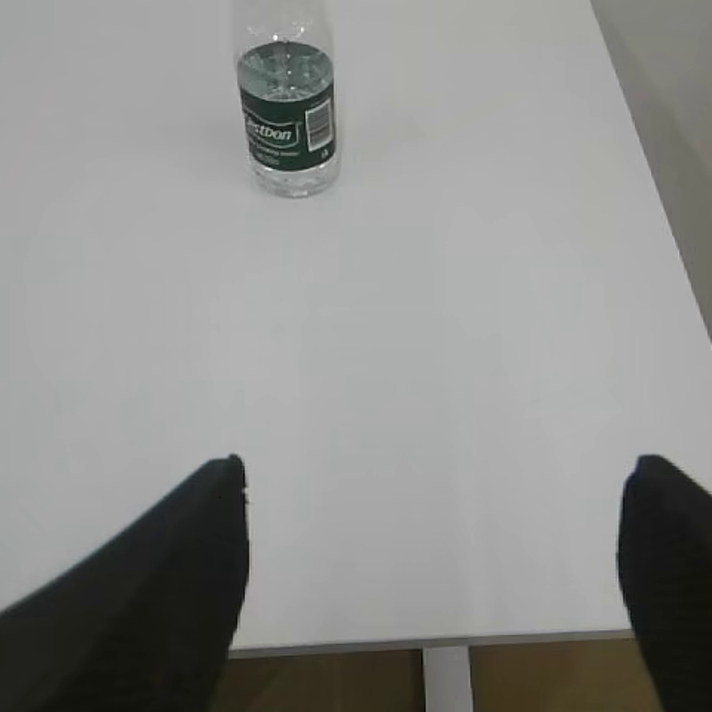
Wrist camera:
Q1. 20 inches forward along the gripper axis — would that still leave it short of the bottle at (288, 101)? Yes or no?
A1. no

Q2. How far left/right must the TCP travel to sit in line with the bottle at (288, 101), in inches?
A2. left by 2.9

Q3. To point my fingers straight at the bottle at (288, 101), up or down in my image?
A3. up

